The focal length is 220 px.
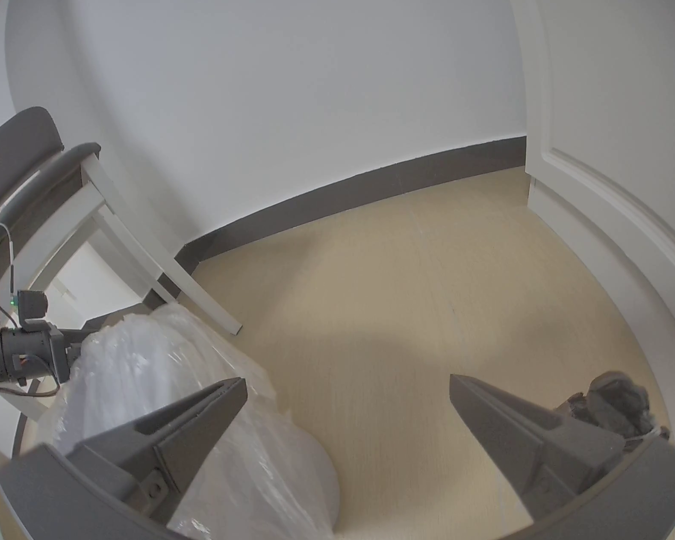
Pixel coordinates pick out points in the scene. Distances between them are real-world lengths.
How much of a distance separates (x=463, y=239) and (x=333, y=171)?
38.3 centimetres

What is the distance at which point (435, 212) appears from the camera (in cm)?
49.5

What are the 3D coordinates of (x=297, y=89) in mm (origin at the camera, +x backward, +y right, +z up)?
(-436, -98, 431)

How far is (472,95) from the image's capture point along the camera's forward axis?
15.91 inches

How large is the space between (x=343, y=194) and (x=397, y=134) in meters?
0.224

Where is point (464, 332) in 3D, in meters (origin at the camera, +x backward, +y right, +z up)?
(-0.280, 0.180, -0.089)

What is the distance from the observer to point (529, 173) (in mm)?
329

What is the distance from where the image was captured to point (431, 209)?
0.512 meters

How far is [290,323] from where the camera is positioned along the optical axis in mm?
415

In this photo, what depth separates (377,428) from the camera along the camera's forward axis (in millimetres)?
237

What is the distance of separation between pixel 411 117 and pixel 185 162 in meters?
0.654

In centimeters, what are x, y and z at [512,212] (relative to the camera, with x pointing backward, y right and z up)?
(-40.0, 38.7, 12.8)

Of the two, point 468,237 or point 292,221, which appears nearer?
point 468,237

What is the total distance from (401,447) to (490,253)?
34.9 centimetres

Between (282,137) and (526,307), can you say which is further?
(282,137)

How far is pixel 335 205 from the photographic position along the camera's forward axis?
0.648 meters

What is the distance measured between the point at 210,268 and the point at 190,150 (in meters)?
0.404

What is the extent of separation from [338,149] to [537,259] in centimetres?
51.5

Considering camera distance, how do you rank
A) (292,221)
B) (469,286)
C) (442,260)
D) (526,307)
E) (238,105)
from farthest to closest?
1. (292,221)
2. (238,105)
3. (442,260)
4. (469,286)
5. (526,307)

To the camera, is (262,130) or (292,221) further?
(292,221)

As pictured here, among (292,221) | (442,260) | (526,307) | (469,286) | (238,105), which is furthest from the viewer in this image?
(292,221)

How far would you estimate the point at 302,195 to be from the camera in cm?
63.2

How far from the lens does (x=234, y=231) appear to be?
723 mm
